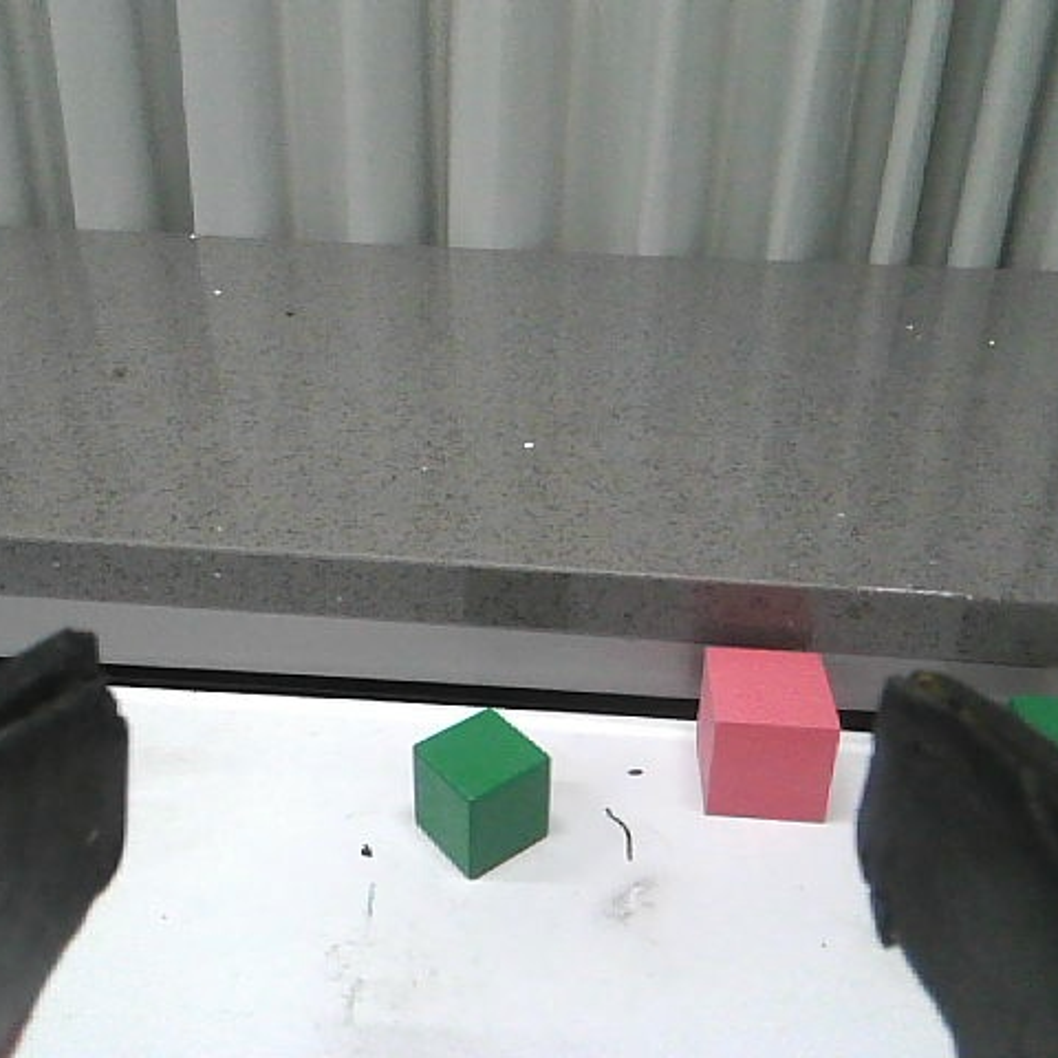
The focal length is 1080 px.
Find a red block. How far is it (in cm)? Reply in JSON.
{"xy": [770, 726], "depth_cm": 51.9}
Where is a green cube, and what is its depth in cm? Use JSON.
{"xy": [481, 772], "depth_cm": 50.3}
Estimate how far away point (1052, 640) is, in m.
0.566
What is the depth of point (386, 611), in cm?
60.1
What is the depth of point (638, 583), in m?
0.576
